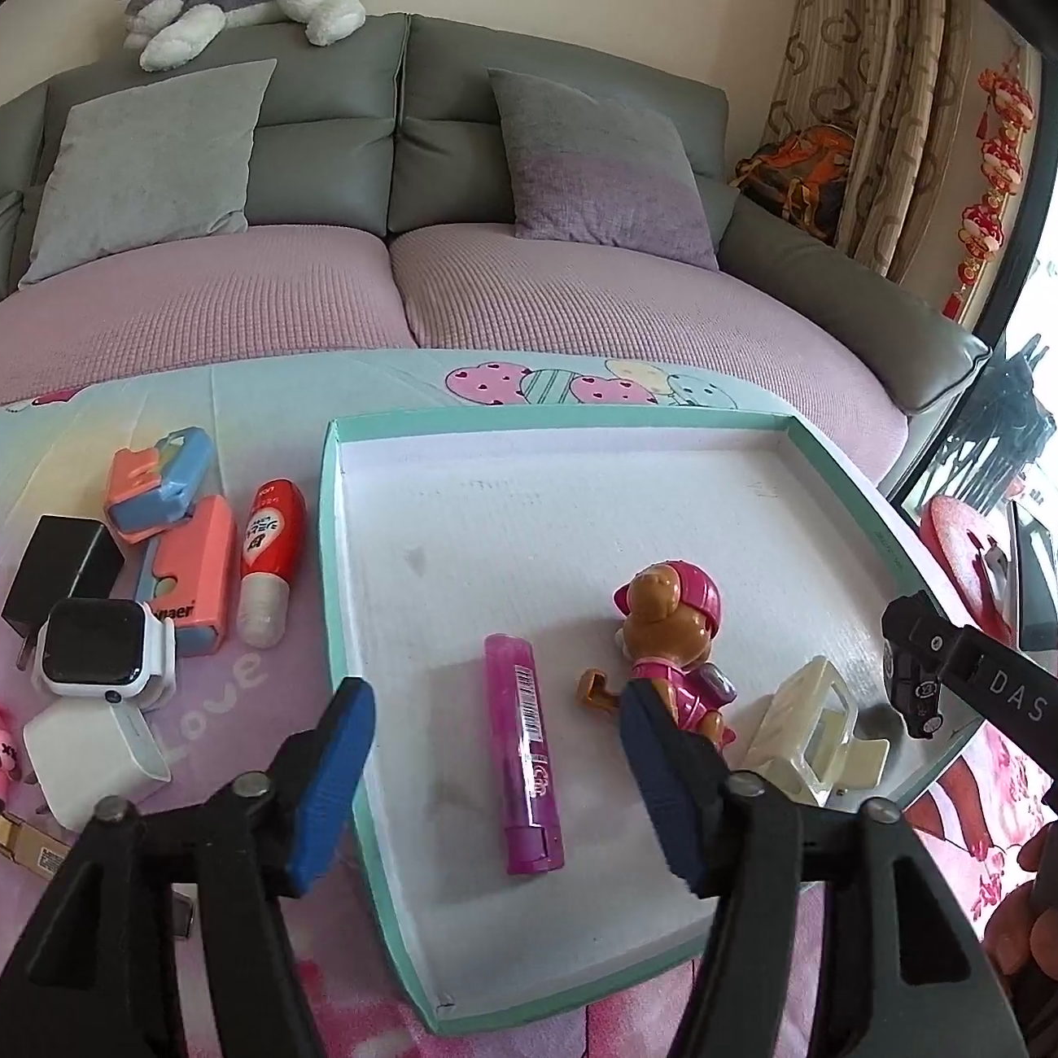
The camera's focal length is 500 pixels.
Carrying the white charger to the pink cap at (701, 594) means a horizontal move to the right in the frame.
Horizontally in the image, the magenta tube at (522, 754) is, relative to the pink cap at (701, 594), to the left.
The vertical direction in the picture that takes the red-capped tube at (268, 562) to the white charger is down.
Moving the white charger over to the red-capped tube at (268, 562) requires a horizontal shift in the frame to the right.
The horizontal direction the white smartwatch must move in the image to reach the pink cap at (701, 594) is right.
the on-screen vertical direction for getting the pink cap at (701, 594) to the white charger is down
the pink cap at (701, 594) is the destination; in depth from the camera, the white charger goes farther
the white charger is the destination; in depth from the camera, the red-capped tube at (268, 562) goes closer
